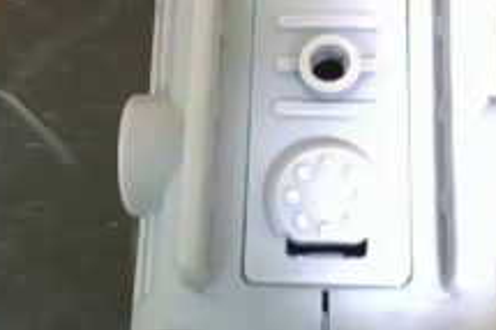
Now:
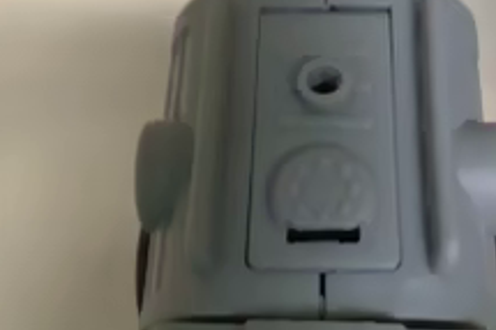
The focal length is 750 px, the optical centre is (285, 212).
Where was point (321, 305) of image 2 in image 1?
moved
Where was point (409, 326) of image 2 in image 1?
moved
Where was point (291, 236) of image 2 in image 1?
moved
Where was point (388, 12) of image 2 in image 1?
moved
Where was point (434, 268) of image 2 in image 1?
moved
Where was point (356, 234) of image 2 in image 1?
moved
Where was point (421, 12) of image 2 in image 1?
moved
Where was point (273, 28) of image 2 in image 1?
moved
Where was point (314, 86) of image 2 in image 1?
moved
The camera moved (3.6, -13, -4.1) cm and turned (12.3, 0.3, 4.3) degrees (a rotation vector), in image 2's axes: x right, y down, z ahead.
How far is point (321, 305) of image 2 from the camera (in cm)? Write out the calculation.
Same point in image 1: it moved, so can't triangulate
Estimated depth ≈ 8.1 cm
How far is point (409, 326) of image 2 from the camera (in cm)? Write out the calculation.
Same point in image 1: it moved, so can't triangulate
Estimated depth ≈ 8.0 cm
